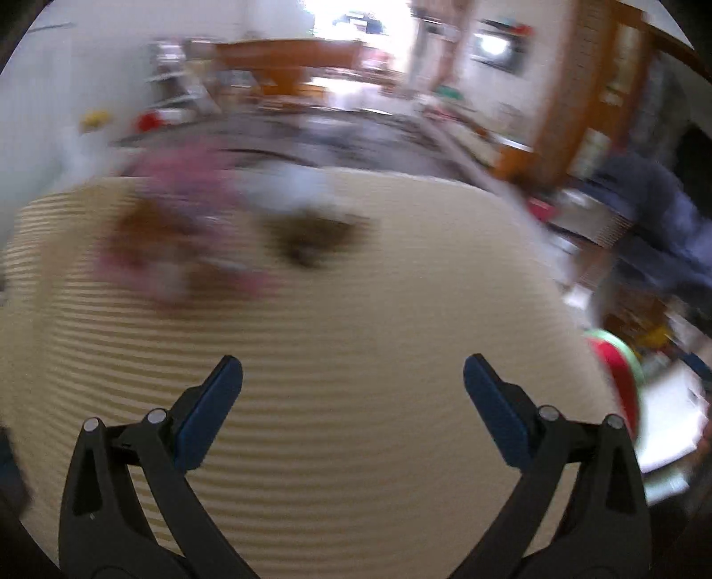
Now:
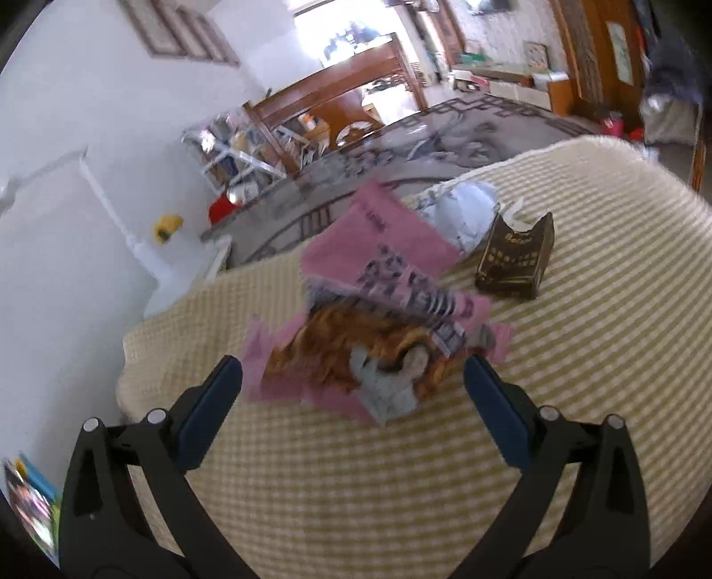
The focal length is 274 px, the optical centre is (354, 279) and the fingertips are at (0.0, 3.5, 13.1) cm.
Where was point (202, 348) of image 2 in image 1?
[78, 230]
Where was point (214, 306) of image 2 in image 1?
[101, 200]
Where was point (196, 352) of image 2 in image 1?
[73, 233]
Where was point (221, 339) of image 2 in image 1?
[94, 228]
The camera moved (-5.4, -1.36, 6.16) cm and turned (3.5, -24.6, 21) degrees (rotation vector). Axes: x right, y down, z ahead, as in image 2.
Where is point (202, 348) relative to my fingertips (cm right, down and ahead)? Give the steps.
Match in image 1: (78, 230)
Lens distortion: too large to triangulate
Depth by eye ≈ 26.6 cm
Right of the camera ≈ -17.0 cm
Down from the camera ≈ 7.6 cm
Offset = (right, down, depth) - fingertips = (-17.0, 7.6, 26.6) - (0.0, 3.5, 13.1) = (-17.0, 4.1, 13.5) cm
Would closing now pinch that exact spot? no
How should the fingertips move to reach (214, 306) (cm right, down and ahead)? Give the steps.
Match in image 1: (101, 200)
Lens distortion: too large to triangulate
Depth by eye ≈ 30.5 cm
Right of the camera ≈ -17.3 cm
Down from the camera ≈ 3.3 cm
Offset = (right, down, depth) - fingertips = (-17.3, 3.3, 30.5) - (0.0, 3.5, 13.1) = (-17.3, -0.2, 17.4) cm
Would closing now pinch that exact spot? no
